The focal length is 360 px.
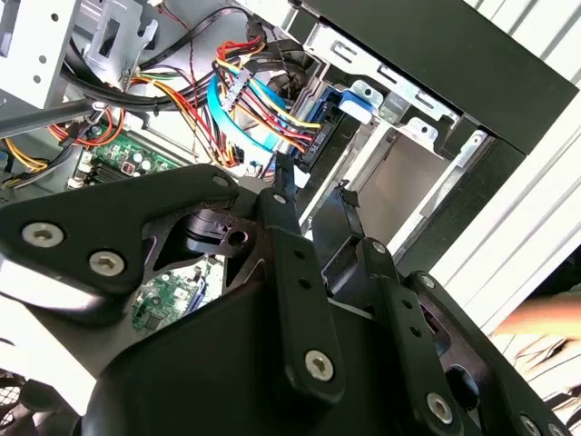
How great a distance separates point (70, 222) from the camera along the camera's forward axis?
0.070 meters

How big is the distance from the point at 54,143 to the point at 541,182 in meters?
0.492

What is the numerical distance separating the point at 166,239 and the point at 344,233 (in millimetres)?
64

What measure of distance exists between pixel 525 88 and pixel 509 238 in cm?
27.8

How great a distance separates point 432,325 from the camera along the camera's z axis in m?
0.110

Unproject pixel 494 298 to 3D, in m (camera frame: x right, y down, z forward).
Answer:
(0.245, 0.098, 0.425)

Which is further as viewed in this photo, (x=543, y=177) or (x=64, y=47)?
(x=543, y=177)

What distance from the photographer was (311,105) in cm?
19.8

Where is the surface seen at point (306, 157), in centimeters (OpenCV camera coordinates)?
(0.9, -3.1, 19.1)

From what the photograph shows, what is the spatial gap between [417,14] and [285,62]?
12.6cm

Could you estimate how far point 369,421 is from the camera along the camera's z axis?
65mm

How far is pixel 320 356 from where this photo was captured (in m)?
0.066

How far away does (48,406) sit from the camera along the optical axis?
0.325 meters

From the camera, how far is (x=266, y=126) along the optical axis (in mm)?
181

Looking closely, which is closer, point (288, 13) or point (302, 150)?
point (288, 13)

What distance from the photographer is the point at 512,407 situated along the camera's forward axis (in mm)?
80

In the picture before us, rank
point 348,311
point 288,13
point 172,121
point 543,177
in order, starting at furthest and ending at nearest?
point 543,177 → point 172,121 → point 288,13 → point 348,311

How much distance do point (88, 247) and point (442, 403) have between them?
7.4cm

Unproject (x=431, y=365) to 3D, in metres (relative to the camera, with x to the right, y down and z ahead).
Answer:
(0.031, 0.032, 0.077)

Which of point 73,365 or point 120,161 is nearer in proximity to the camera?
point 73,365

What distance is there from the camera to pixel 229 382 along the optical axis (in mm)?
61

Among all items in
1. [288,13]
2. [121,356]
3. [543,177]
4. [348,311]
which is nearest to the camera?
[121,356]
